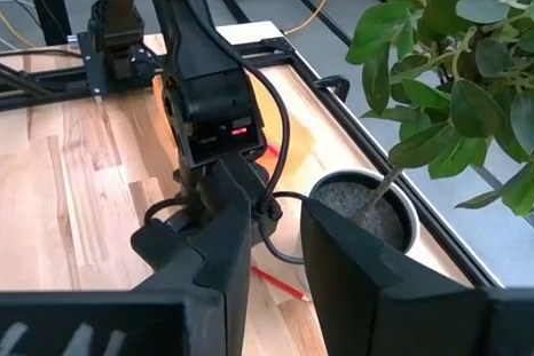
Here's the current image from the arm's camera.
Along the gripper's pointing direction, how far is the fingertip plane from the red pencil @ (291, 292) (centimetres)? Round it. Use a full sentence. Only counting the approach direction, the red pencil @ (291, 292) is forward of the fingertip plane by 30 cm.
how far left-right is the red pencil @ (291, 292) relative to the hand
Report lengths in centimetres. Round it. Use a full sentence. The left/right gap between the gripper fingers and the red pencil @ (291, 292) measures 5 cm right.
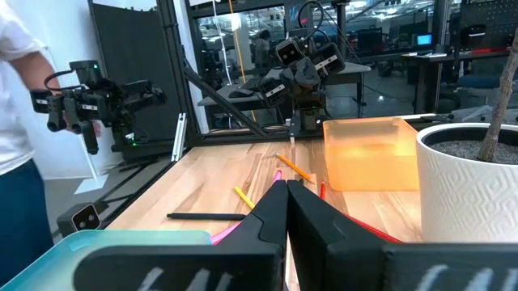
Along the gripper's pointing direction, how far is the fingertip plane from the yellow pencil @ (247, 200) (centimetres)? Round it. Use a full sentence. Only counting the approach direction, the yellow pencil @ (247, 200) is forward of the fingertip plane by 31 cm.
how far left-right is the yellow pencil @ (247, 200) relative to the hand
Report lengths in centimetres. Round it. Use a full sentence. The left/right gap between the gripper fingers and the yellow pencil @ (247, 200) measures 4 cm left.
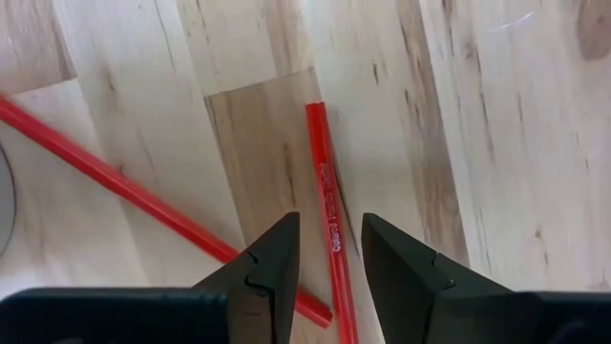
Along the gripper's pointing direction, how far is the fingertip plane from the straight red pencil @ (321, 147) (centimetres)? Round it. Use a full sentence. Only counting the approach direction, the straight red pencil @ (321, 147) is forward of the fingertip plane by 2 cm.
